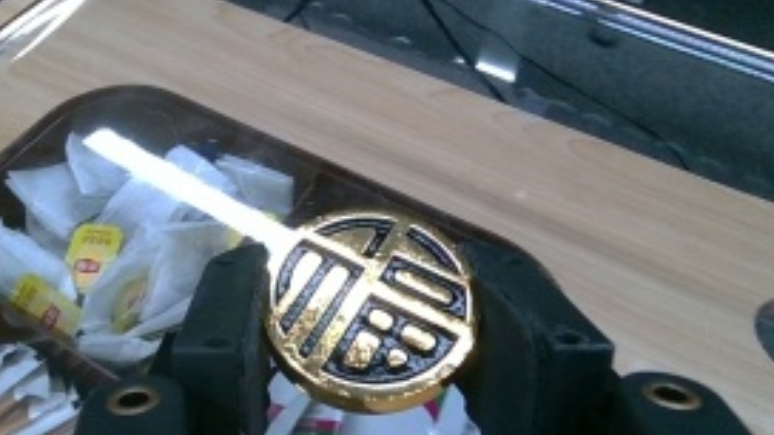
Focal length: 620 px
How much is the width of the round gold medallion seen at (371, 325) in millimetres? Answer: 29
what is distance of the round gold medallion seen at (371, 325) to the camera
[millimetres] Answer: 89
